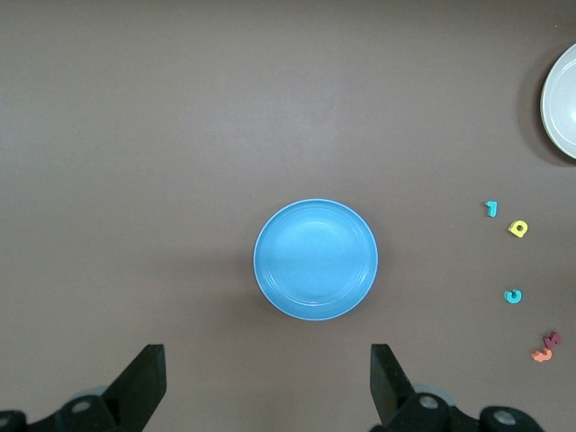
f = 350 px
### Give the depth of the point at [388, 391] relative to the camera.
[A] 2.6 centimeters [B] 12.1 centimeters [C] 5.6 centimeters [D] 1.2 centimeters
B

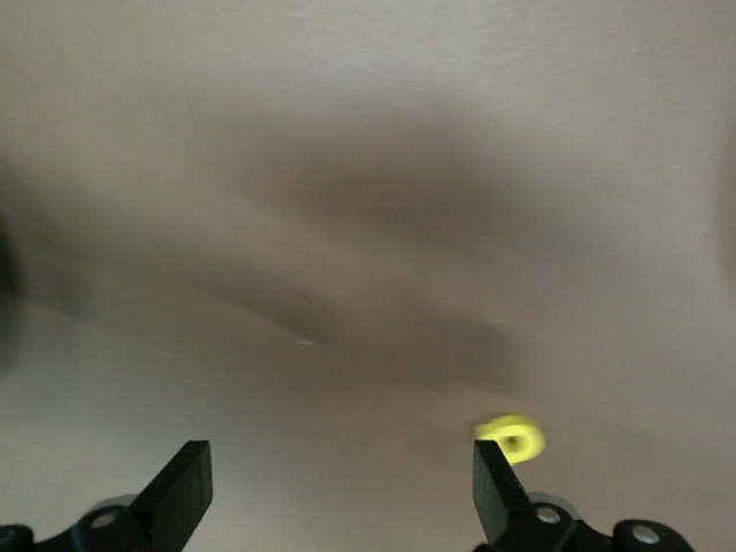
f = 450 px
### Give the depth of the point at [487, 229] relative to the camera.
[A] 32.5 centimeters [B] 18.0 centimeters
B

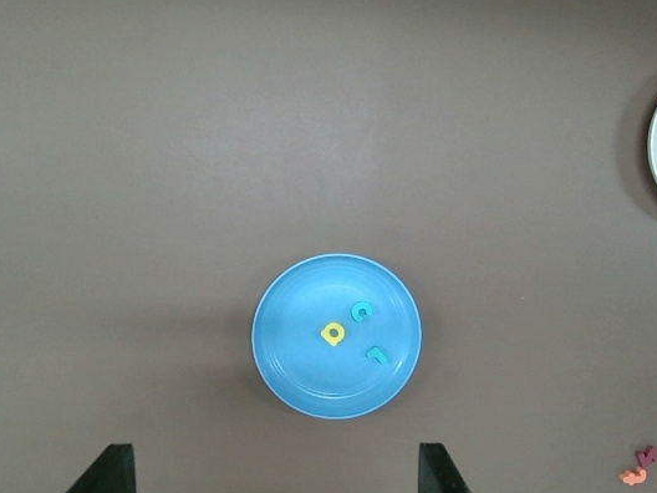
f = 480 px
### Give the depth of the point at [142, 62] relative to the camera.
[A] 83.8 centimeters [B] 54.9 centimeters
B

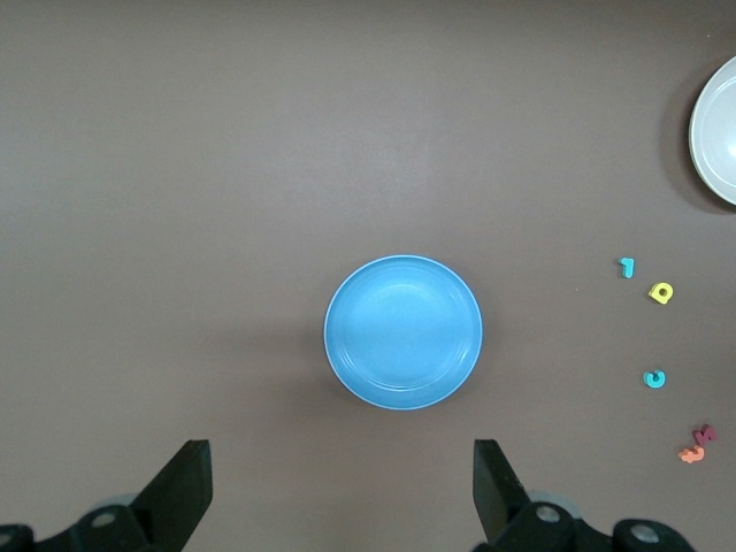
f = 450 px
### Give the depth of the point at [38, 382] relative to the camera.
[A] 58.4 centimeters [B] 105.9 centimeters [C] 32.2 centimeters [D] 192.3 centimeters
A

